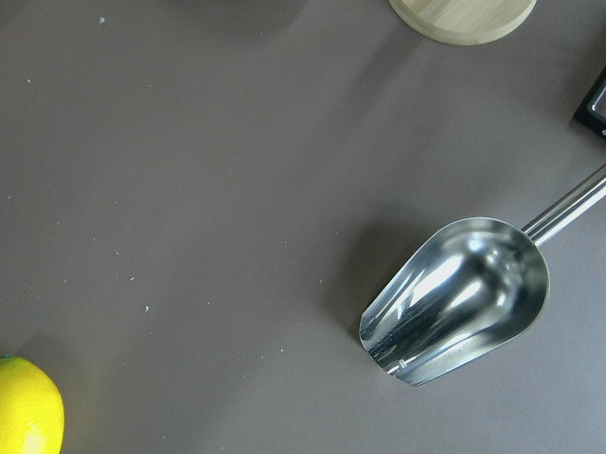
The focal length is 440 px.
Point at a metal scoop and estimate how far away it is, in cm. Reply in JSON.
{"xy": [472, 288], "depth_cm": 34.6}
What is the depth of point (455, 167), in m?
0.38
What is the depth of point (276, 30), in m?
0.39
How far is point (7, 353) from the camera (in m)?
0.34
